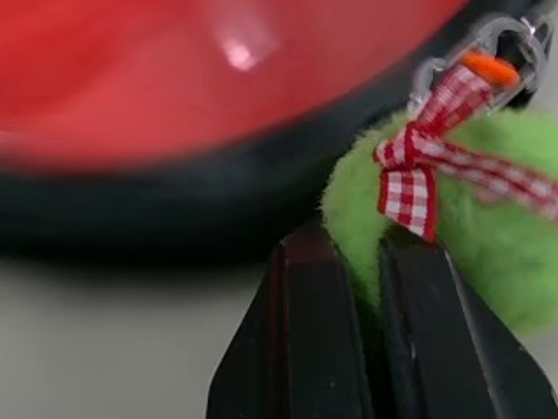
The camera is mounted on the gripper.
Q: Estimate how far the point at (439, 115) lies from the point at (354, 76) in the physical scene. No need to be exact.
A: 3 cm
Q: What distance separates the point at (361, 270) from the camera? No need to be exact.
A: 8 cm
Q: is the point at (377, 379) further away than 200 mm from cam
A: no
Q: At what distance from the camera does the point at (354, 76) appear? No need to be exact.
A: 11 cm
